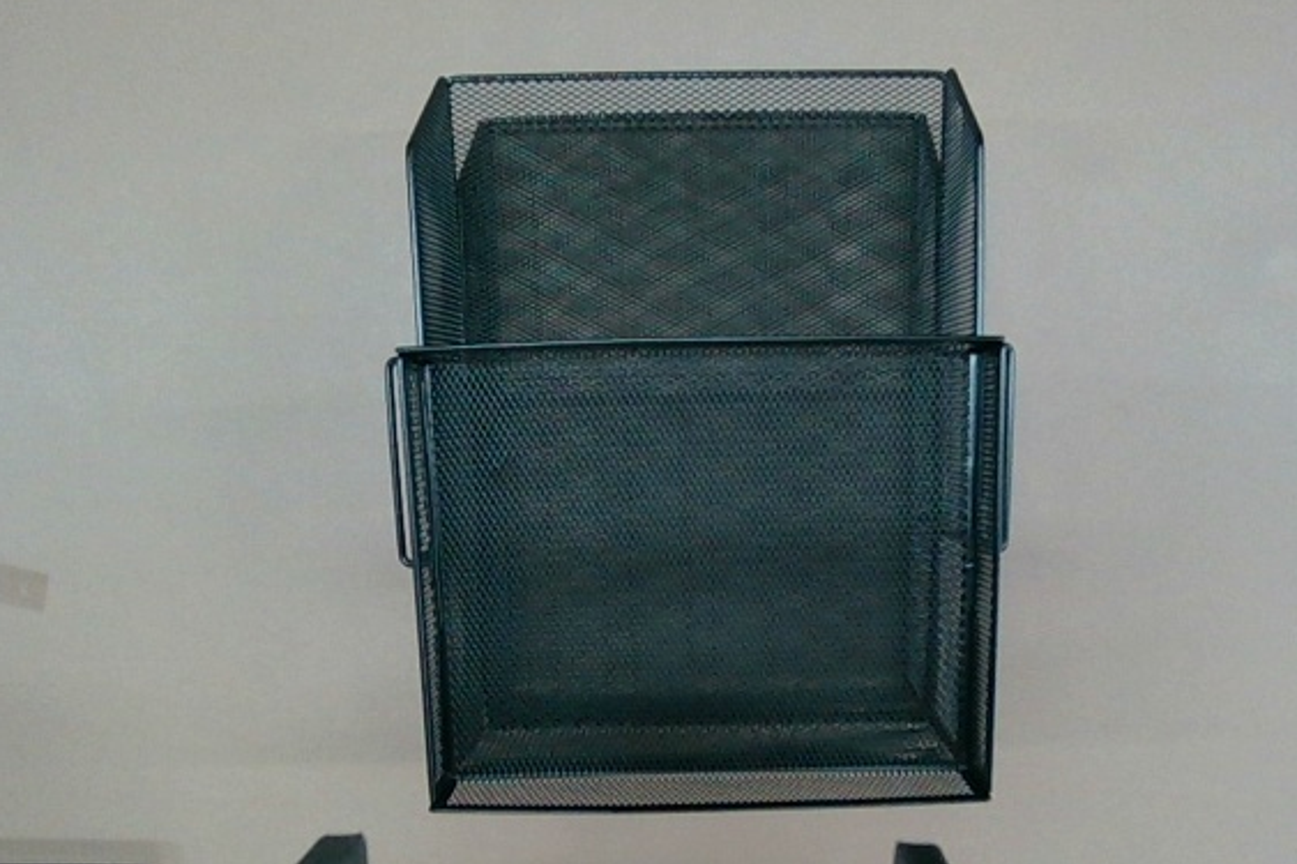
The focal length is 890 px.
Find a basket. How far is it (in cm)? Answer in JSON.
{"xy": [699, 399], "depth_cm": 51.1}
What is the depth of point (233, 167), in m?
0.493
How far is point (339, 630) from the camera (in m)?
0.533
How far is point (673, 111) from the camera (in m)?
0.490
